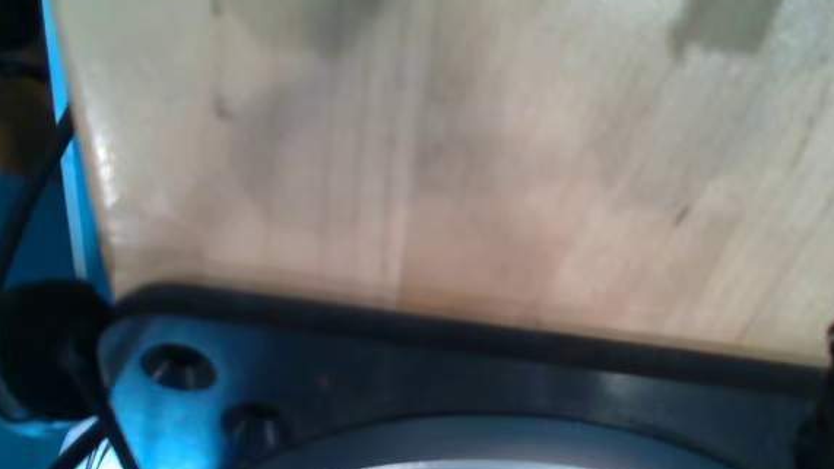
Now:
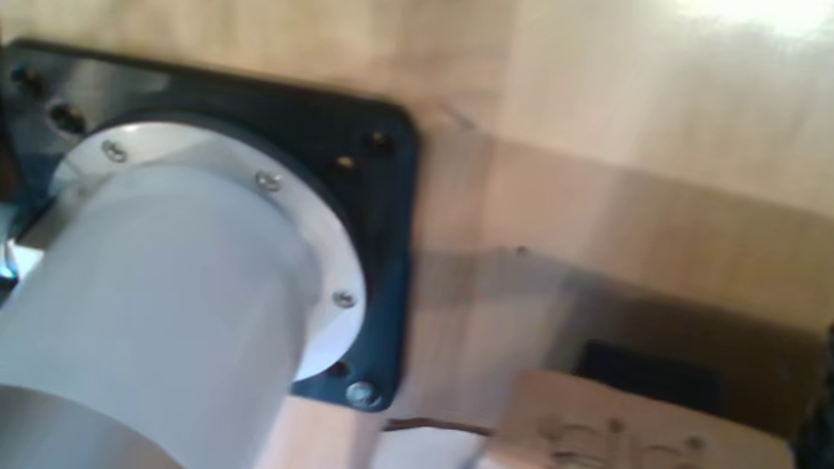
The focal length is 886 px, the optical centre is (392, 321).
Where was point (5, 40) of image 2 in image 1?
[121, 286]
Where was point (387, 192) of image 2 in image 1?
out of view
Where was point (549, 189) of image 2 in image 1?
out of view
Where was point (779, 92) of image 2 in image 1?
out of view
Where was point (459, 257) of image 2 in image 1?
out of view
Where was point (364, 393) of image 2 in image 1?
out of view
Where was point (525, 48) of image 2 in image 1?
out of view
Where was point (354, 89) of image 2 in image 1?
out of view
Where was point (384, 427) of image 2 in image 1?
out of view
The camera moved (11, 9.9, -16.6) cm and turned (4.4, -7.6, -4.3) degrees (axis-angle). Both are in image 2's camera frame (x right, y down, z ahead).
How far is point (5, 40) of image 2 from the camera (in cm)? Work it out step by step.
Same point in image 1: (121, 286)
Lens distortion: small
Without the rotation = (121, 286) rotated by (-4.4, 7.6, 4.3) degrees = (246, 339)
Shift in y = 339 - 40 = 299 px
Pixels from centre = 339 - 321 = 18 px
Depth = (focal length * move down - pixels from centre * move ahead) / shift = (886 * 9.9 - 18 * (-16.6)) / 299 = (8771.4 - (-298.8)) / 299 = 9070.2 / 299 = 30.3 cm
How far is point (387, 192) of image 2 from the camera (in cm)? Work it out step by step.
Same point in image 1: out of view, so can't triangulate
Depth by eye: about 30.6 cm
